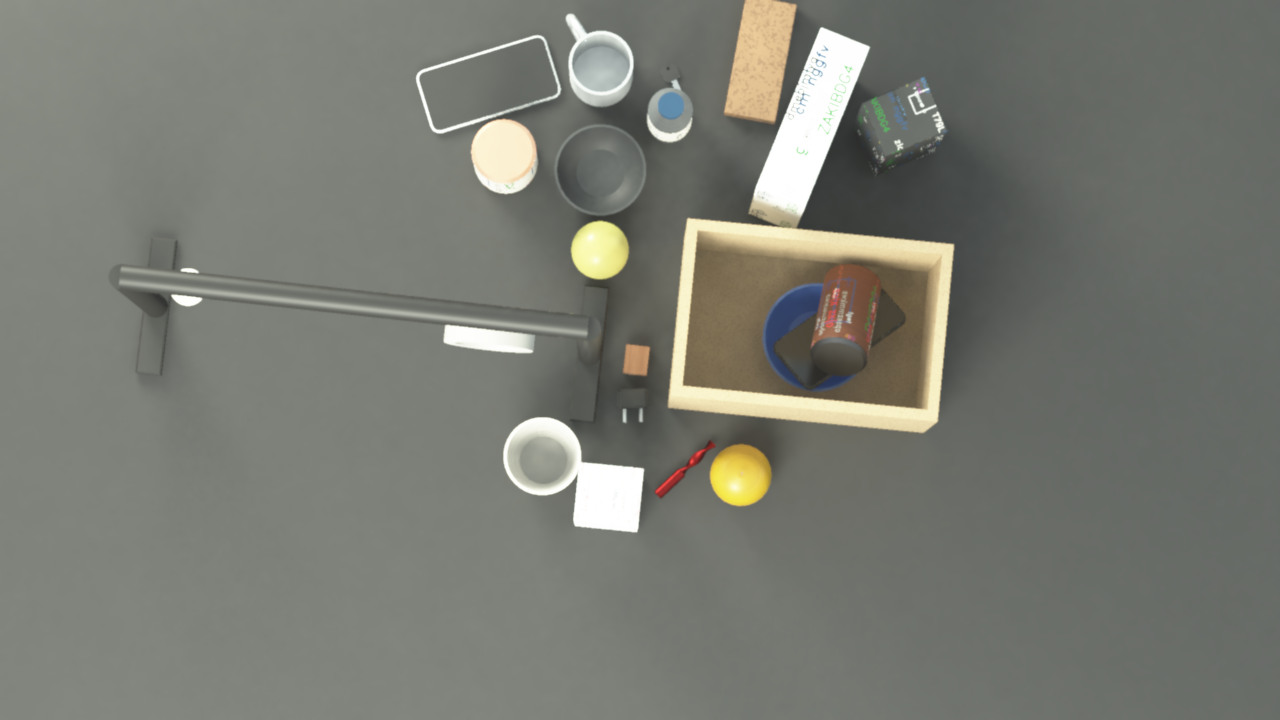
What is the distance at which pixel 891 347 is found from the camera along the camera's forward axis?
521.7cm

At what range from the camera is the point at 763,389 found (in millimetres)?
5213

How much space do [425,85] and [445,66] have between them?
0.032m

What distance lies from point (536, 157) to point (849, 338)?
431mm

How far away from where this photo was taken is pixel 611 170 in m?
5.229

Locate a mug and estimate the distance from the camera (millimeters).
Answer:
(599, 66), 5238 millimeters

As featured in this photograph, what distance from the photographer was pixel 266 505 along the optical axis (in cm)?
520.2

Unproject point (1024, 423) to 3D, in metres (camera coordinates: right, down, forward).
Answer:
(0.449, 0.074, 5.215)

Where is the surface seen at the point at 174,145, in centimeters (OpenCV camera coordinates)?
(-54.6, -25.2, 523.1)

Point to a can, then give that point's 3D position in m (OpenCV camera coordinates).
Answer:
(845,320), at (0.233, -0.045, 5.058)

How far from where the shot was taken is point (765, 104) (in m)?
5.217

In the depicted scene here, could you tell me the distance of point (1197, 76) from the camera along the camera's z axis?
524.6 cm

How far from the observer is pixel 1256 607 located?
17.064 ft

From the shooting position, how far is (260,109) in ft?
17.176

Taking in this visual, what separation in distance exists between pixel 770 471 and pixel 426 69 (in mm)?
622

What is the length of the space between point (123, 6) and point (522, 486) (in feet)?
2.444
